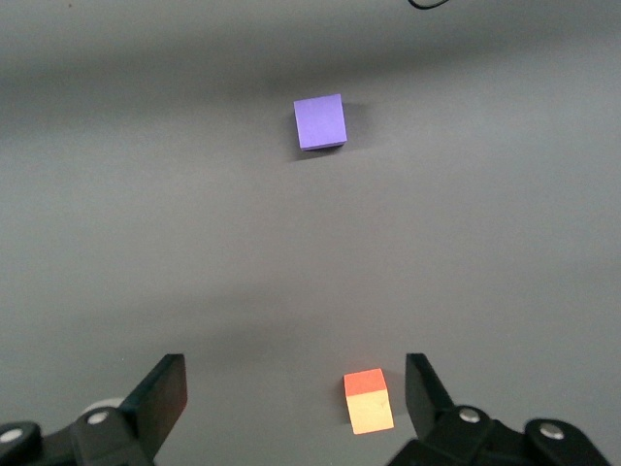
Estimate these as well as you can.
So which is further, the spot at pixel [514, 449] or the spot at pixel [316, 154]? the spot at pixel [316, 154]
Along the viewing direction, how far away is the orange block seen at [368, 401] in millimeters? roughly 539 millimeters
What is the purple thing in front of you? A small block
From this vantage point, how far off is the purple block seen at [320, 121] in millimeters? roughly 479 millimeters
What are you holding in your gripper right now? Nothing
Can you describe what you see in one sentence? Two small blocks, one purple and one orange, sit on a plain grey surface, with my black gripper fingers at the bottom and a bit of dark cable at the top.
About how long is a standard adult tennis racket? About 69 cm (27 inches)
